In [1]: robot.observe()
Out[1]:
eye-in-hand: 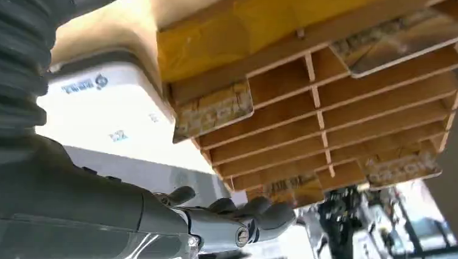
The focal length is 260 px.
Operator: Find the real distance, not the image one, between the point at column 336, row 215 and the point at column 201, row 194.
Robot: ~1.10 meters
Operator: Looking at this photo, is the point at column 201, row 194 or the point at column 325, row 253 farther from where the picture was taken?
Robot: the point at column 325, row 253
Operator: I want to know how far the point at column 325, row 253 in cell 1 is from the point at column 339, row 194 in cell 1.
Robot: ~0.48 meters
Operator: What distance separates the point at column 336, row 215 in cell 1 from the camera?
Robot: ~1.98 meters
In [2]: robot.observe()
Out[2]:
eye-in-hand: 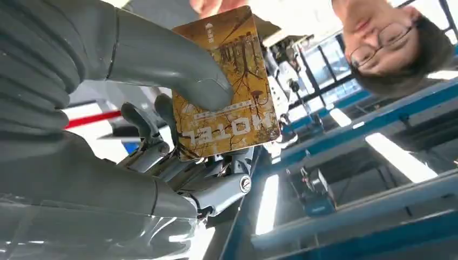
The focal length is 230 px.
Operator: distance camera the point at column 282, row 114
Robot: ~2.12 meters
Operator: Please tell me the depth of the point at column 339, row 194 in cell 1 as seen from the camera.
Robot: ~2.08 meters
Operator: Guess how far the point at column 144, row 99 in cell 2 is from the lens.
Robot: ~1.47 meters
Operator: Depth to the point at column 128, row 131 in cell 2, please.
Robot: ~1.29 meters
